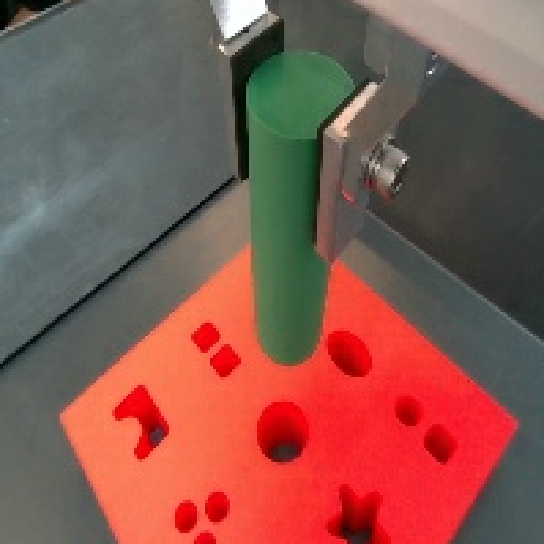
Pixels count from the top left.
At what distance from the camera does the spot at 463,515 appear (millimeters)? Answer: 254 mm
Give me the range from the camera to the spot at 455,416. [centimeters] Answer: 28.7 cm
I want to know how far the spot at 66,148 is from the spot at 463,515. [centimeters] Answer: 42.4 cm
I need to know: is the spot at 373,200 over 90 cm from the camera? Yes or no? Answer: no
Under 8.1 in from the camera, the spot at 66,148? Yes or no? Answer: no
